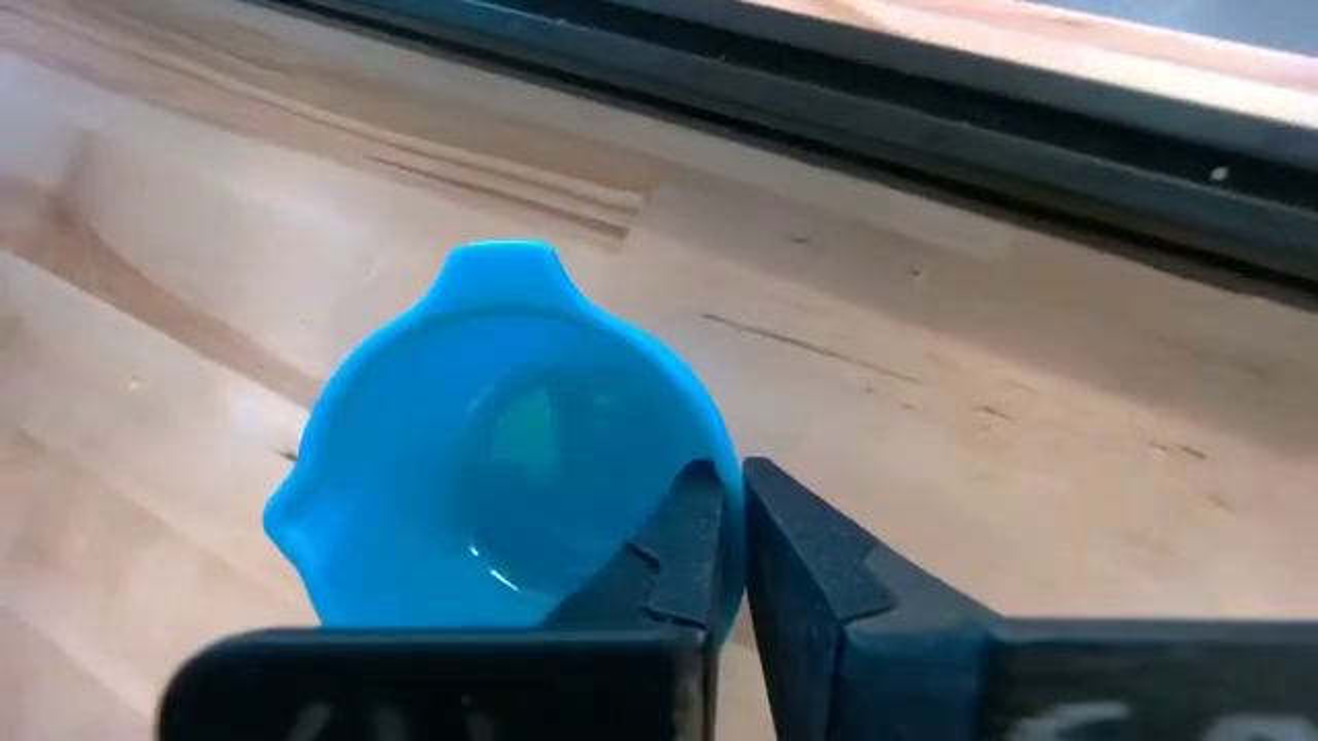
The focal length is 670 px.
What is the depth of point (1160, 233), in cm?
11.7
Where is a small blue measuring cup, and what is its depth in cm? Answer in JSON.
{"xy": [509, 425], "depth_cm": 12.6}
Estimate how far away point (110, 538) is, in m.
0.18
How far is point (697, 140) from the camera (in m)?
0.15
